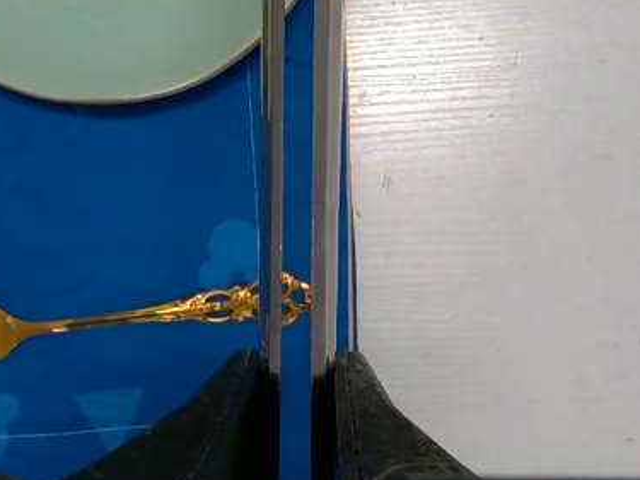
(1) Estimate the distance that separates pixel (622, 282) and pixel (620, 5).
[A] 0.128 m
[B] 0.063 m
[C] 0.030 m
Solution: [A] 0.128 m
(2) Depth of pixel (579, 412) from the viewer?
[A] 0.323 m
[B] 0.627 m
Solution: [A] 0.323 m
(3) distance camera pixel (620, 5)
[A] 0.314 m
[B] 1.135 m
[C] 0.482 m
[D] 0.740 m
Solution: [A] 0.314 m
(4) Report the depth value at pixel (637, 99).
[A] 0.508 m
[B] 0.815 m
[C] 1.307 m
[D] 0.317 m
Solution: [D] 0.317 m
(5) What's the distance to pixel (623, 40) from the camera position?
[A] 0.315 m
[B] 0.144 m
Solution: [A] 0.315 m
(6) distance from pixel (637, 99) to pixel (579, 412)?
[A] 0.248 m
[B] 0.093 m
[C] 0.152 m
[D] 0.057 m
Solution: [C] 0.152 m
